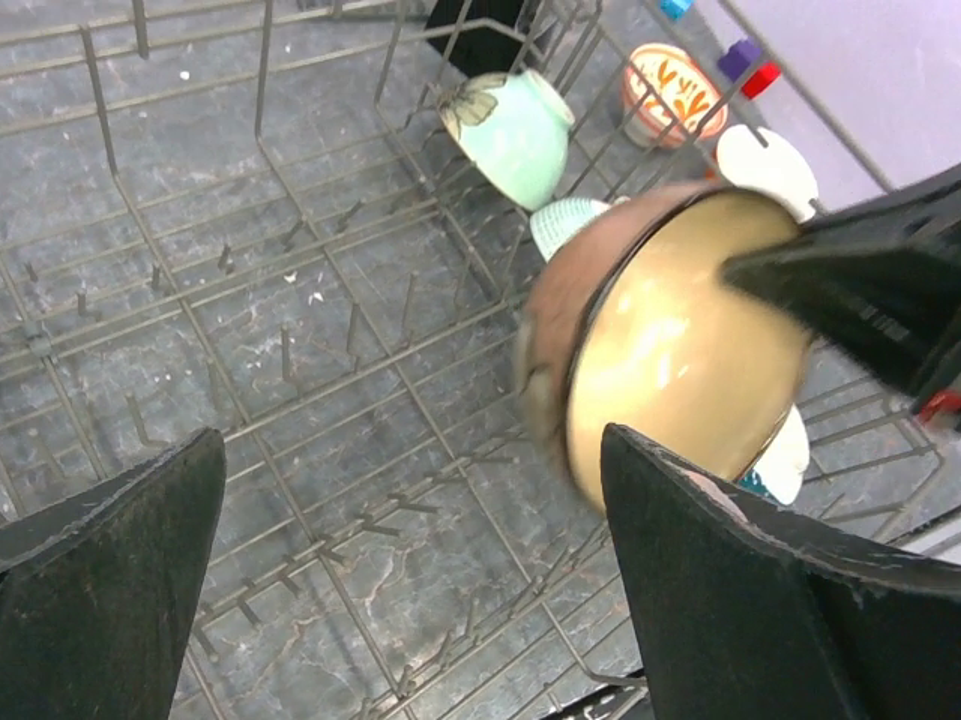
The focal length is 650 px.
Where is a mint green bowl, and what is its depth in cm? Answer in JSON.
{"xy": [508, 119], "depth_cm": 45.6}
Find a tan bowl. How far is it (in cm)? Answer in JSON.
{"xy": [653, 351], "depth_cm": 27.5}
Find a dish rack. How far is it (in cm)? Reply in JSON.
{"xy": [144, 225], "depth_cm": 46.8}
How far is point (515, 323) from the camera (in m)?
0.540
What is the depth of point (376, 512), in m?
0.448
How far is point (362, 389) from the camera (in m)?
0.479
